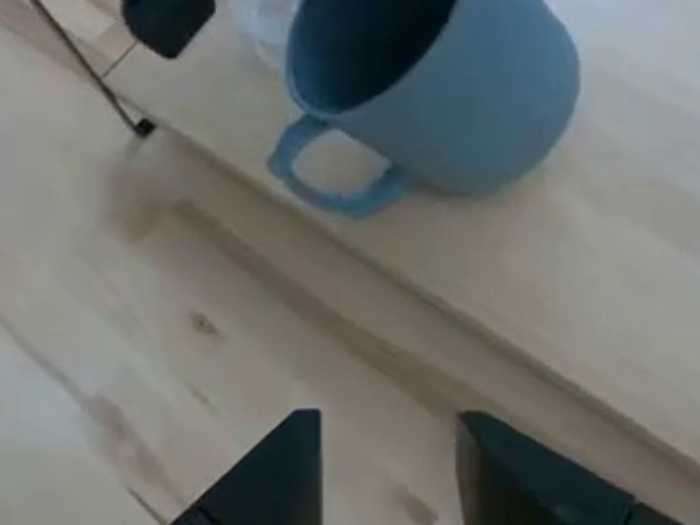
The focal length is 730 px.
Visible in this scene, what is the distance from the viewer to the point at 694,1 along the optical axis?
1.147 ft

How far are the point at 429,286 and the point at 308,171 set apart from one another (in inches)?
3.40

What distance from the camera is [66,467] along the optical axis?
360 mm

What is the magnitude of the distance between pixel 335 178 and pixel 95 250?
0.160 meters

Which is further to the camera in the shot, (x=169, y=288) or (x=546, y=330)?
(x=169, y=288)

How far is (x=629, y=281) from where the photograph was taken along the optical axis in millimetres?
293

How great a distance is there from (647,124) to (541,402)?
13.0 centimetres

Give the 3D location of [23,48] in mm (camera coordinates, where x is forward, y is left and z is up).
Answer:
(518, 228, 149)

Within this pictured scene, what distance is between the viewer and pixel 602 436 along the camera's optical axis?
31.1 centimetres

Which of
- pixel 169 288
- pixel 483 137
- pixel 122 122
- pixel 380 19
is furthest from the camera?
pixel 122 122

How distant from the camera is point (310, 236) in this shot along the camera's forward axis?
1.284 feet

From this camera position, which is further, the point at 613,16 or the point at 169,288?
the point at 169,288

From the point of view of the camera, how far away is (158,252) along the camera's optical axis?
409 millimetres

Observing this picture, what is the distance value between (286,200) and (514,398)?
0.459ft

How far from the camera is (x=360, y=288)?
370 millimetres

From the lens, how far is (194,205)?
0.419m

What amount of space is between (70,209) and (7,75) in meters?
0.137

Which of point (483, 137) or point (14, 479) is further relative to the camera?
point (14, 479)

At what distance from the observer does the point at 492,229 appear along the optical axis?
31.8 cm

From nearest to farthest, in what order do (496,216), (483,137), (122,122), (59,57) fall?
(483,137)
(496,216)
(122,122)
(59,57)

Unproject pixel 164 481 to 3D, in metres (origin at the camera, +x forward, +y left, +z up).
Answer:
(0.345, 0.089, -0.106)

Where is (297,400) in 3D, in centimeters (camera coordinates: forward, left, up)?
(34.9, 2.5, -6.7)

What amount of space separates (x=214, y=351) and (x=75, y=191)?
0.490 ft
